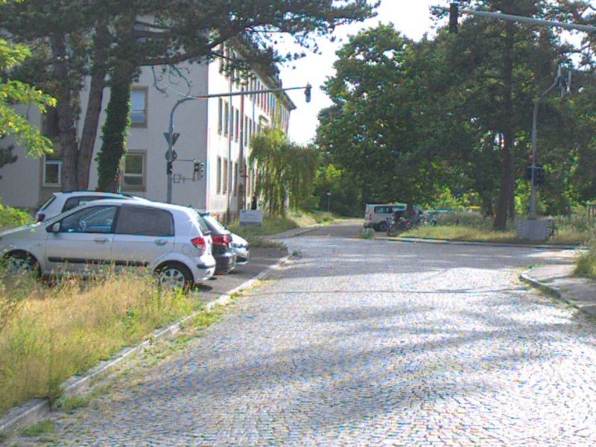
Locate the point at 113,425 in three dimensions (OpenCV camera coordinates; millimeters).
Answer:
(-1340, 1407, 8922)

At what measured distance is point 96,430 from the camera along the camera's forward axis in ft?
28.8

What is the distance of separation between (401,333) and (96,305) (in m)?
4.05

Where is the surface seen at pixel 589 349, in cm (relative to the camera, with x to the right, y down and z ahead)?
(348, 143, 1415)

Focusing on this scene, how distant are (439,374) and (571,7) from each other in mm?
48888

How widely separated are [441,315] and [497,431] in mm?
9629

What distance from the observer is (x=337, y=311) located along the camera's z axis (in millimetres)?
18510

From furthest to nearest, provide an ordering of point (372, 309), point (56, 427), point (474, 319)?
1. point (372, 309)
2. point (474, 319)
3. point (56, 427)

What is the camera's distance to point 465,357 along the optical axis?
41.7ft

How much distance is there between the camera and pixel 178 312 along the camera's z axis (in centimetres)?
1669

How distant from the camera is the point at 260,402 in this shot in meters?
9.67

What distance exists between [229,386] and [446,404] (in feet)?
7.04

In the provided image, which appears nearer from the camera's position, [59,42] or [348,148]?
[59,42]

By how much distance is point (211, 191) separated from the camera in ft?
232

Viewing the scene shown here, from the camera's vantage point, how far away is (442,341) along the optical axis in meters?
14.3

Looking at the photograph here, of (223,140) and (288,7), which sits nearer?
(288,7)

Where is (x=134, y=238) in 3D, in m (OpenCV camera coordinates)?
(-2.65, 0.22, 19.77)

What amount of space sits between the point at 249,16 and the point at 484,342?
24.0 meters

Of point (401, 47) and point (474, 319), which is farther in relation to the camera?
point (401, 47)

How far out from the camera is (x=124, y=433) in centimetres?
850

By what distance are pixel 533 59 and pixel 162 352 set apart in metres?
46.5

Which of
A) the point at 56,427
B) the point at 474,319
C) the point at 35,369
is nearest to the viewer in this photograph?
the point at 56,427

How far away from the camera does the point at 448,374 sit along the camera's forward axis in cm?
1127
